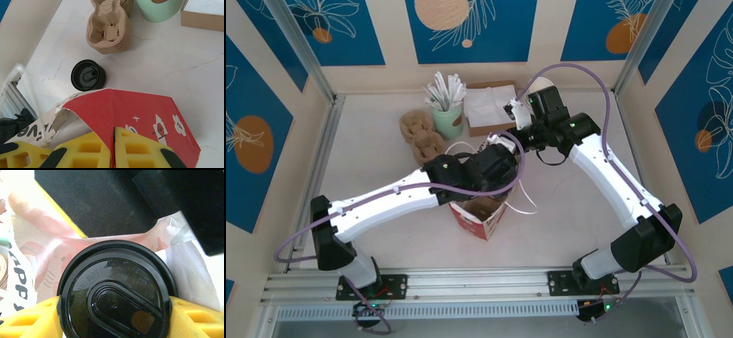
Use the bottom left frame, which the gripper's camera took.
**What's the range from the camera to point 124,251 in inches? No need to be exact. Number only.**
4

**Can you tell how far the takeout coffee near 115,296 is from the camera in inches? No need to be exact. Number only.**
3

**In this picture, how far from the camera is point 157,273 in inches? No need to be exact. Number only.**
3

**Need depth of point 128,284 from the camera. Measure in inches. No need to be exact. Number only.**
3

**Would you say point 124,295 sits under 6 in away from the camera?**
Yes.

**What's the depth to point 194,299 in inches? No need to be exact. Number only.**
3

